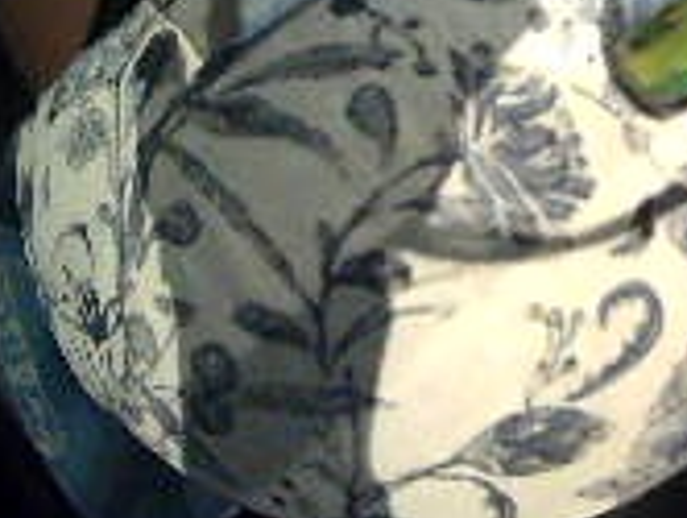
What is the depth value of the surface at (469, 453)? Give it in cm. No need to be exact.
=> The camera is 13 centimeters from the surface at (469, 453).
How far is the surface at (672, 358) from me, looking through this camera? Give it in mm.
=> The camera is 105 millimeters from the surface at (672, 358).
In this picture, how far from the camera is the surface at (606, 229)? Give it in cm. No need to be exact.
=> The surface at (606, 229) sits about 11 centimeters away.
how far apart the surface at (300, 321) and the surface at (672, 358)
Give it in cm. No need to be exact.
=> About 17 centimeters.
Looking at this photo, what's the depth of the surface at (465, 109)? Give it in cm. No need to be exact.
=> About 12 centimeters.
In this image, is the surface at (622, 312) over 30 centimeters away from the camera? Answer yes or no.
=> no
